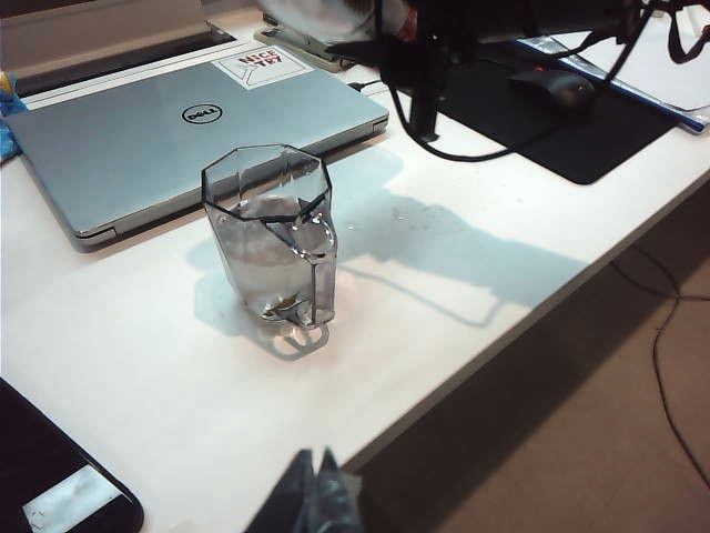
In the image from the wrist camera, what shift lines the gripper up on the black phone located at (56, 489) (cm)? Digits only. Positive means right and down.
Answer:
[-15.4, 15.1]
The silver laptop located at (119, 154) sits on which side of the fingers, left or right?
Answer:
left
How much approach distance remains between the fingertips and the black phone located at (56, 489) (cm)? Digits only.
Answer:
11.0
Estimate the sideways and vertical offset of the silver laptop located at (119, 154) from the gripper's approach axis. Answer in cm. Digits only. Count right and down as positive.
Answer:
[-21.9, 5.5]
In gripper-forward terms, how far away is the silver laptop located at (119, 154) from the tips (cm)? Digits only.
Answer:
38.8
